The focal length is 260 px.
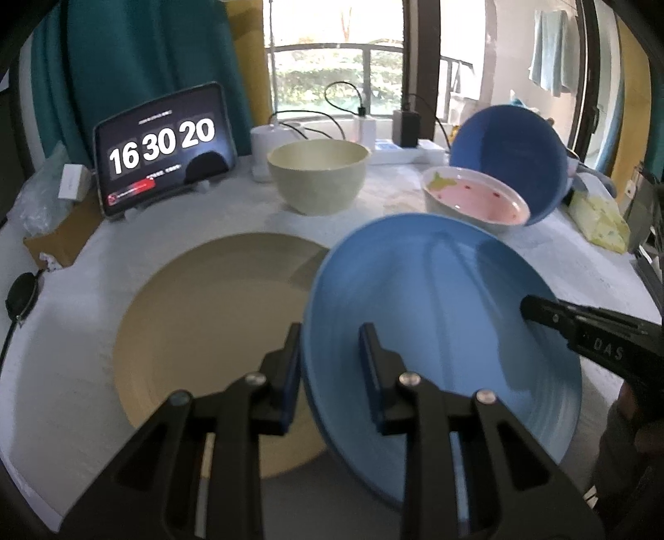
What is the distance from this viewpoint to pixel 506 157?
0.893 feet

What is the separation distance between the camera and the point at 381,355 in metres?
0.094

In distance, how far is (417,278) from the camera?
6.60 inches

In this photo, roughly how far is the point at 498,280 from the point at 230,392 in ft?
0.632

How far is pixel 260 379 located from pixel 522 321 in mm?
178

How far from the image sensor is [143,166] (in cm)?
29.8

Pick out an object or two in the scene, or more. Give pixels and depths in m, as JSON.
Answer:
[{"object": "tan plate", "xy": [208, 324], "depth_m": 0.173}, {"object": "tablet clock", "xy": [162, 150], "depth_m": 0.306}, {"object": "cream bowl", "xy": [318, 175], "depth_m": 0.230}, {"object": "light blue plate", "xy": [436, 316], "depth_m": 0.154}]

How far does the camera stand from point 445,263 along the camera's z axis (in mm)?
175

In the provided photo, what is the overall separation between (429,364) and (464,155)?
0.974 feet

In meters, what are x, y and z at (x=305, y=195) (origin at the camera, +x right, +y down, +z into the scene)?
(-0.024, -0.074, 0.252)

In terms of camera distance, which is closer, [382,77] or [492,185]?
[492,185]

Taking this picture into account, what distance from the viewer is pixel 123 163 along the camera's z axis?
280 mm

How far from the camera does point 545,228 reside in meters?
0.262

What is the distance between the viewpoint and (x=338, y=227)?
0.269 meters

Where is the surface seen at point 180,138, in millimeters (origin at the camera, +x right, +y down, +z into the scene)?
(-237, -206, 315)

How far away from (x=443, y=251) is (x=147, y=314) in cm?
23.5

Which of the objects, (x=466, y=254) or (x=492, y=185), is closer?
(x=466, y=254)

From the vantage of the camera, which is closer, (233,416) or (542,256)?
(233,416)
